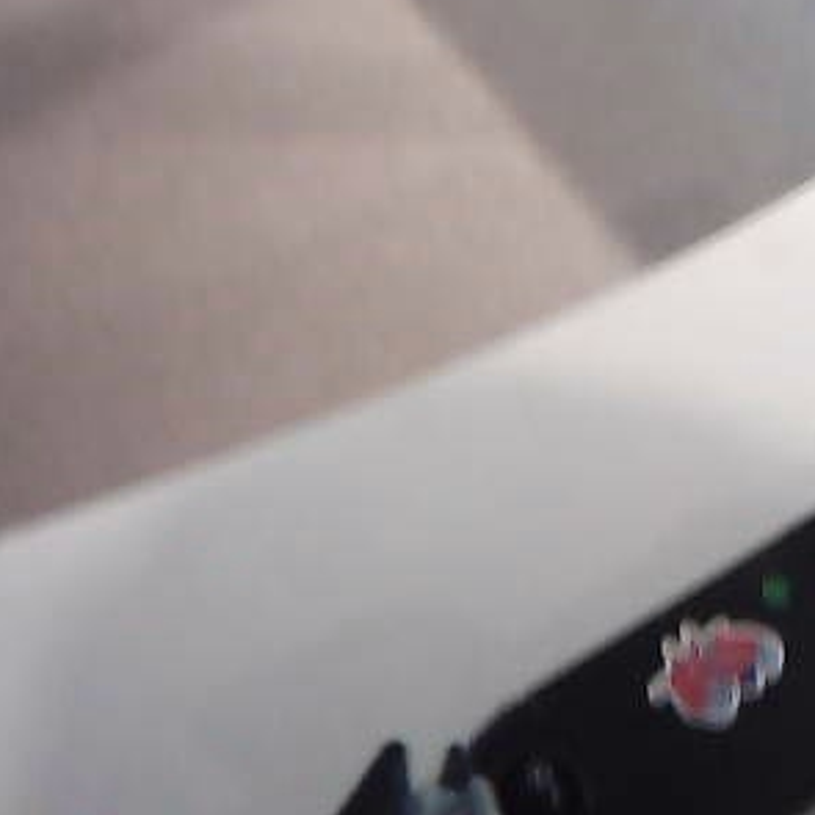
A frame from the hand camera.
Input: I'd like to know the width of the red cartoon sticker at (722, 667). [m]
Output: 0.037 meters
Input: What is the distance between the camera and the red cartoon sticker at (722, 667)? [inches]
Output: 17.5 inches
